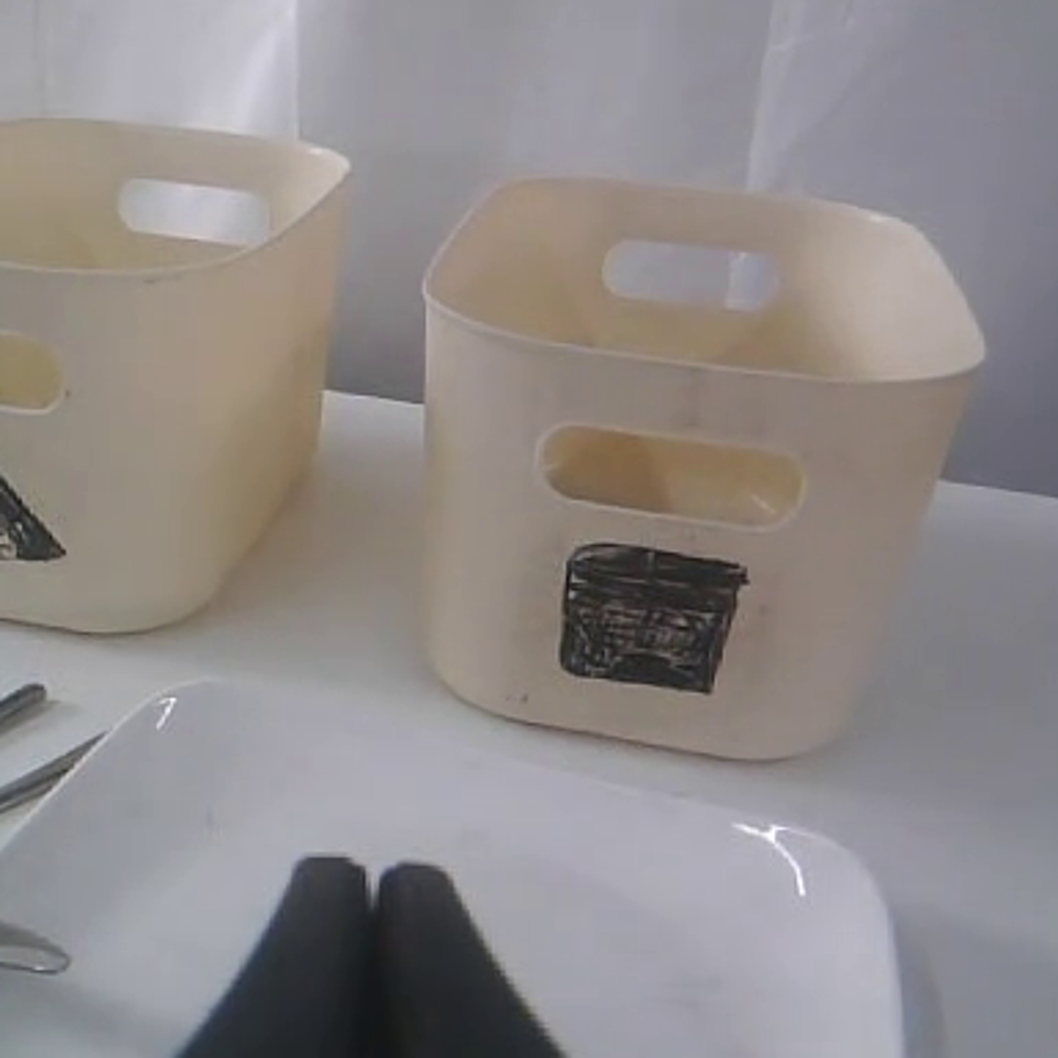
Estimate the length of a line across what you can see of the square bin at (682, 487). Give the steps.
Actual size ≈ 14.7 cm
Edges: (430, 439), (930, 497)
Size in pixels = √((930 - 430)² + (497 - 439)²) = 503 px
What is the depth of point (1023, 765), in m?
0.46
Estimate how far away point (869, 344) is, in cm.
51.6
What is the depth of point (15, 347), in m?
0.49
